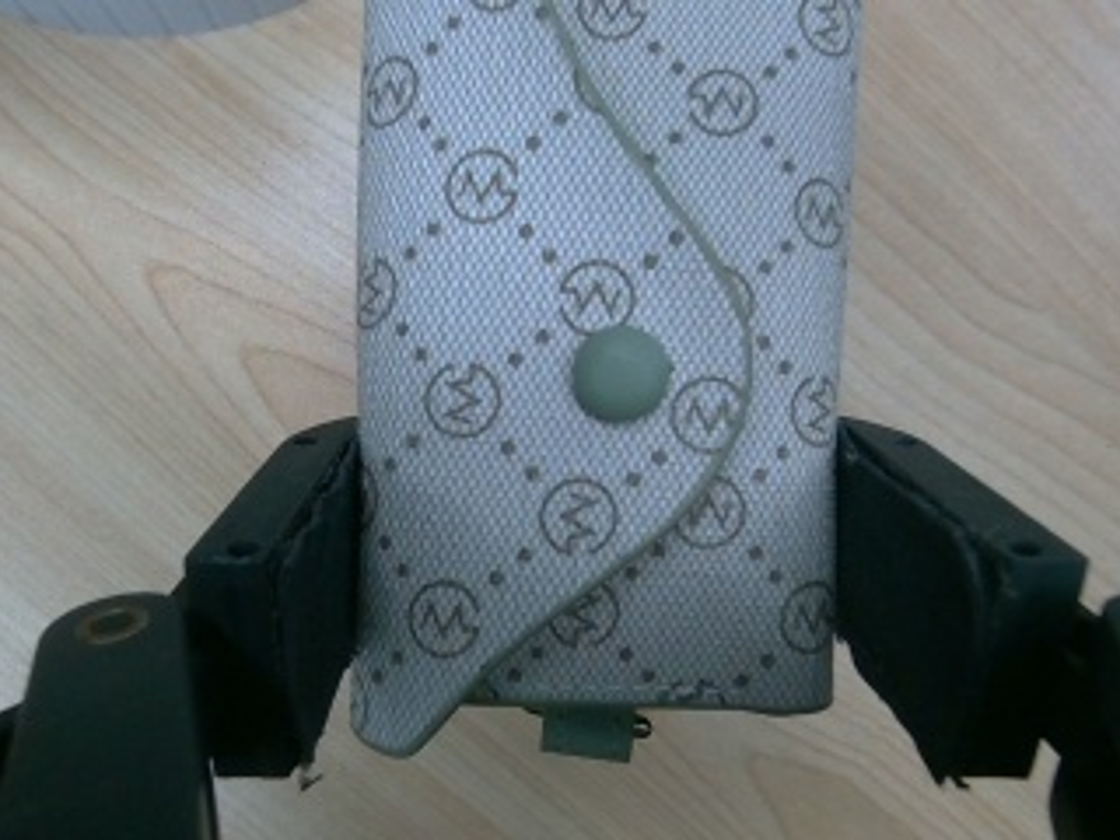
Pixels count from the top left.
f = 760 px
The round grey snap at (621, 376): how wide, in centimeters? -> 1.1
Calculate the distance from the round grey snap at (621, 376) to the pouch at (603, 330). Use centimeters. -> 0.5
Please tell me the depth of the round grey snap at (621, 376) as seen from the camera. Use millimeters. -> 82
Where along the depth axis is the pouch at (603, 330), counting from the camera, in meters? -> 0.084
